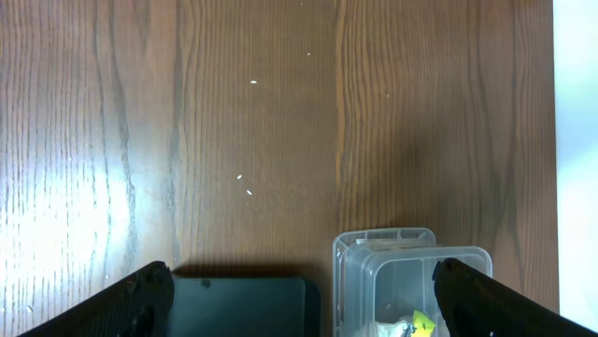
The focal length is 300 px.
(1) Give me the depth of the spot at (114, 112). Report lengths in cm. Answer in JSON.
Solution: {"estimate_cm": 33}
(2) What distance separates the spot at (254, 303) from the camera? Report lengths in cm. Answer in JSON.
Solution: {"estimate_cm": 35}
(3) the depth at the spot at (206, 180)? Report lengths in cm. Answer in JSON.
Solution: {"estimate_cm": 35}
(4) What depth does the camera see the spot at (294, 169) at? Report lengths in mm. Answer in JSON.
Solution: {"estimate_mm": 375}
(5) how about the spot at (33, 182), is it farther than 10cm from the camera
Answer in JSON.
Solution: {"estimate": true}
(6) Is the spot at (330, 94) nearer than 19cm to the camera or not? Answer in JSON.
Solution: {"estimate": false}
